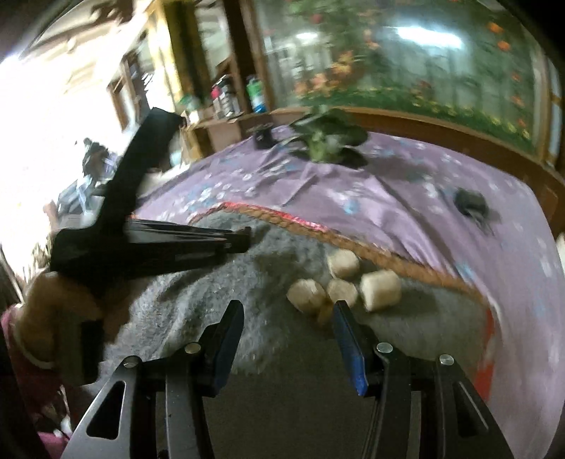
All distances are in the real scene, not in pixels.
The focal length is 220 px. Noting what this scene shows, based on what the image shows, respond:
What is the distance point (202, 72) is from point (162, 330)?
8.114 feet

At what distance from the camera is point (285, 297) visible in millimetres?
194

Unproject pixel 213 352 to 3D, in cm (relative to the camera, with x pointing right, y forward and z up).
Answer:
(-2.7, 7.4, -3.9)

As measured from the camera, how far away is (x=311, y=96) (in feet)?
3.76

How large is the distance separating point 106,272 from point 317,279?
0.564 ft

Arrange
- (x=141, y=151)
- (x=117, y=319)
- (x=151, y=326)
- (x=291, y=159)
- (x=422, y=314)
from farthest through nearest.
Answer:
(x=291, y=159)
(x=151, y=326)
(x=422, y=314)
(x=117, y=319)
(x=141, y=151)

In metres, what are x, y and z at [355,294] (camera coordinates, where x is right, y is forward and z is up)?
(0.057, 0.168, -0.035)

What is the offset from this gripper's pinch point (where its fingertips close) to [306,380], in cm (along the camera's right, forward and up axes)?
(1.5, 0.8, -5.7)

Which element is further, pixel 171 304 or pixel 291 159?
pixel 291 159

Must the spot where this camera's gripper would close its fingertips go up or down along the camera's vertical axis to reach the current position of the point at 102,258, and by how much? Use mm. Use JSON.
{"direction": "up", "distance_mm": 32}

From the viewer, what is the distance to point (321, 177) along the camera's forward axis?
351mm

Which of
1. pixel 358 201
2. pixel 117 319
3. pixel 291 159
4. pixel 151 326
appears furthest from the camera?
pixel 291 159

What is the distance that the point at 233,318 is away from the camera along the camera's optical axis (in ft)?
0.33

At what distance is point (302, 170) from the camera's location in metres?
0.39

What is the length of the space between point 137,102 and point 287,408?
4.23 metres

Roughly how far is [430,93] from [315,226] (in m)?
1.22

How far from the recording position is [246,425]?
0.379 ft

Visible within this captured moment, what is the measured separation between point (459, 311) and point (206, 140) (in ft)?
8.02

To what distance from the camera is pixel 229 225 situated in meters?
0.29

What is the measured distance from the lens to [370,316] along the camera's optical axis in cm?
16.4

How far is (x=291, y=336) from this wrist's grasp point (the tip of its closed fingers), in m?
0.05

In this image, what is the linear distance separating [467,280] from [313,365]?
17.6 centimetres

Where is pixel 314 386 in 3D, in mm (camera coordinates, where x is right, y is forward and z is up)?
(22, 133, -97)

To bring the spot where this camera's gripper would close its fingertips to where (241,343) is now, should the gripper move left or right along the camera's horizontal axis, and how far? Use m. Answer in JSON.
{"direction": "left", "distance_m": 0.037}

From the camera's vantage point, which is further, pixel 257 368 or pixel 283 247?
pixel 283 247

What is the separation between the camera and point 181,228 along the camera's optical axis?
193 millimetres

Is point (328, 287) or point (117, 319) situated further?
point (328, 287)
